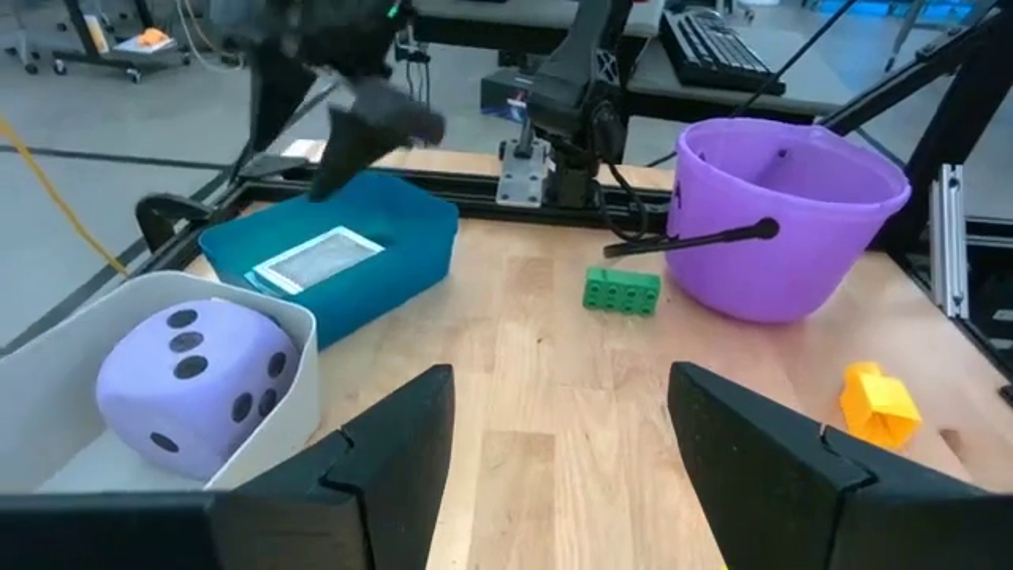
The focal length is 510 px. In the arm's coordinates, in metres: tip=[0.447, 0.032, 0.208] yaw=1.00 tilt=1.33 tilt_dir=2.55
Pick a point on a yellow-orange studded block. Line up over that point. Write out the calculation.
Yellow-orange studded block: at (877, 404)
Going straight down, the gripper lands: below the picture
Offset right in the picture ≈ 0.253 m
Offset up in the picture ≈ 0.166 m
Picture right, in the arm's axes = (cos(yaw), sin(yaw)) = (cos(1.00), sin(1.00)) = (0.540, 0.841)
Picture up, in the arm's axes = (-sin(yaw), cos(yaw)) = (-0.841, 0.540)
Move = offset right · picture right + offset up · picture up = 0.253 · (0.540, 0.841) + 0.166 · (-0.841, 0.540) = (-0.003, 0.302) m
New position = tip + move = (0.447, 0.032) + (-0.003, 0.302) = (0.444, 0.334) m
Distance to move = √((-0.003)² + 0.302²) = 0.302 m
Lined up before the move (within 0.02 m)? 0.302 ≥ 0.02, so no
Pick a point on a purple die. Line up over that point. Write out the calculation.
Purple die: at (198, 371)
Going straight down, the gripper lands: below the picture
Offset right in the picture ≈ -0.171 m
Offset up in the picture ≈ 0.122 m
Picture right, in the arm's axes = (cos(yaw), sin(yaw)) = (cos(1.00), sin(1.00)) = (0.540, 0.841)
Picture up, in the arm's axes = (-sin(yaw), cos(yaw)) = (-0.841, 0.540)
Move = offset right · picture right + offset up · picture up = -0.171 · (0.540, 0.841) + 0.122 · (-0.841, 0.540) = (-0.195, -0.078) m
New position = tip + move = (0.447, 0.032) + (-0.195, -0.078) = (0.252, -0.046) m
Distance to move = √((-0.195)² + (-0.078)²) = 0.210 m
Lined up before the move (within 0.02 m)? 0.210 ≥ 0.02, so no
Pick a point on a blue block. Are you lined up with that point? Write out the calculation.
Blue block: at (385, 208)
Going straight down, the gripper lands: below the picture
Offset right in the picture ≈ -0.129 m
Offset up in the picture ≈ 0.399 m
Picture right, in the arm's axes = (cos(yaw), sin(yaw)) = (cos(1.00), sin(1.00)) = (0.540, 0.841)
Picture up, in the arm's axes = (-sin(yaw), cos(yaw)) = (-0.841, 0.540)
Move = offset right · picture right + offset up · picture up = -0.129 · (0.540, 0.841) + 0.399 · (-0.841, 0.540) = (-0.405, 0.107) m
New position = tip + move = (0.447, 0.032) + (-0.405, 0.107) = (0.042, 0.139) m
Distance to move = √((-0.405)² + 0.107²) = 0.419 m
Lined up (within 0.02 m)? 0.419 ≥ 0.02, so no
